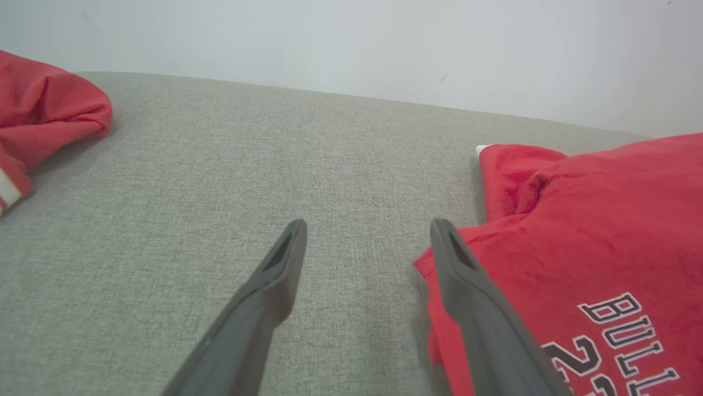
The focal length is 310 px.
1. distance from the surface at (x=76, y=44) to the surface at (x=523, y=16)? Report lengths in m. Digits only.
0.775
2. Give me the depth of the surface at (x=36, y=364). Report lengths in m. Digits only.
0.126
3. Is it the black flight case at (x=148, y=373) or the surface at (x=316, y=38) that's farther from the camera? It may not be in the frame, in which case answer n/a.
n/a
4. I want to know how far the garment at (x=625, y=245) is from the surface at (x=373, y=194). Report lengths in m. Digits only. It may not be in the frame, in which case answer n/a.
0.157
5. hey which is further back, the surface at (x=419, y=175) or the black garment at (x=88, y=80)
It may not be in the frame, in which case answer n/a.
n/a
